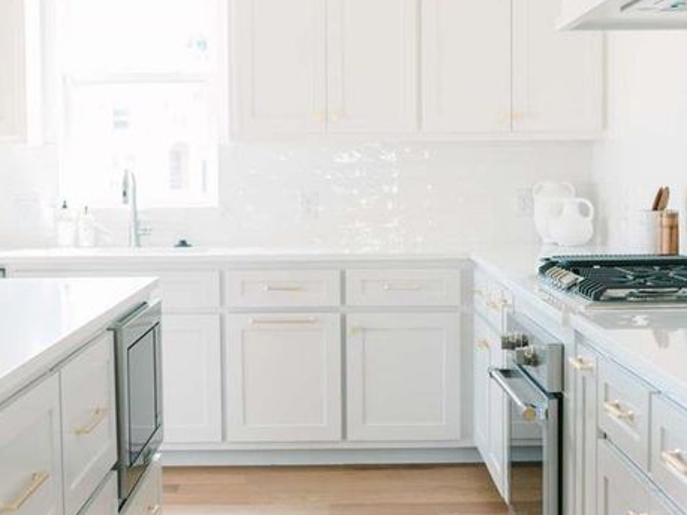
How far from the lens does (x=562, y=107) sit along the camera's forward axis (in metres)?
4.72

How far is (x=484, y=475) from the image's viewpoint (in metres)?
4.50

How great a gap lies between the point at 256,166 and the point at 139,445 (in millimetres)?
2194

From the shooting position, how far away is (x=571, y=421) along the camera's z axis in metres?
2.68

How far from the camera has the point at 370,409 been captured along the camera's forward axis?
4582mm

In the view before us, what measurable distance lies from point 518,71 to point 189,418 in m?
2.00

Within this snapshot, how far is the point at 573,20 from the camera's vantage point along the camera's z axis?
3.36m

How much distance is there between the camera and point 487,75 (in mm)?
4691

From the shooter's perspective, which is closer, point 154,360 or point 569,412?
point 569,412

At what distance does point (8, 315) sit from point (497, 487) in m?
2.09

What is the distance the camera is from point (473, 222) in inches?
202

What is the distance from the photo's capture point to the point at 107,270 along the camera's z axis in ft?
14.8

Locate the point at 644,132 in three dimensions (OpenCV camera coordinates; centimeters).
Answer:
(114, -47, 424)

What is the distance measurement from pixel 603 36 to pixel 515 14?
385 millimetres

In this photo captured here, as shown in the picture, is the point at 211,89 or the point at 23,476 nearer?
the point at 23,476

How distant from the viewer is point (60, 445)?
2.29 meters

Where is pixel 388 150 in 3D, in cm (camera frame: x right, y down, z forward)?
(21, -49, 512)

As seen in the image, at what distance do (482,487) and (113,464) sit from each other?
191cm

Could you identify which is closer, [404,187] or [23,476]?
[23,476]

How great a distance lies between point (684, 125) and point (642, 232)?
0.38m

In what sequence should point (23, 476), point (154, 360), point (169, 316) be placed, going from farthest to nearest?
1. point (169, 316)
2. point (154, 360)
3. point (23, 476)

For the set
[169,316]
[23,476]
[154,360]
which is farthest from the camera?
[169,316]

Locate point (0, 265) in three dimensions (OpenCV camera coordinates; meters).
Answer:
(-1.40, 0.03, 4.46)
